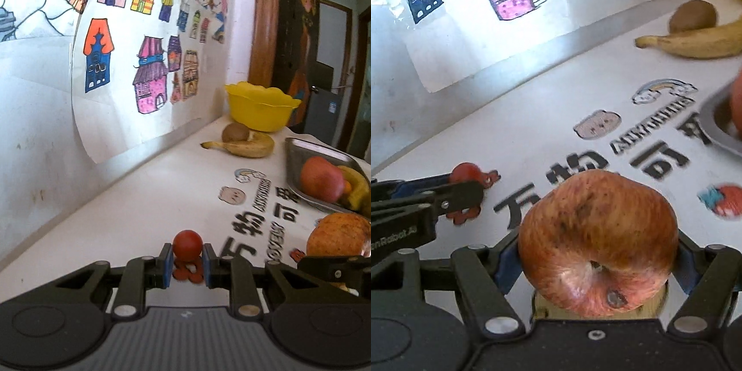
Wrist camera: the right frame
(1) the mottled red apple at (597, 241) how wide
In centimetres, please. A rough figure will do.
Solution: 5 cm
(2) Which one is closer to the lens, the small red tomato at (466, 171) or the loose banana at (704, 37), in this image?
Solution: the small red tomato
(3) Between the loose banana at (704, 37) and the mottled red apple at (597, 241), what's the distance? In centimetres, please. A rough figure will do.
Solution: 27 cm
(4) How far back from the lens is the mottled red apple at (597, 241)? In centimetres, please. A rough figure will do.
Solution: 10 cm
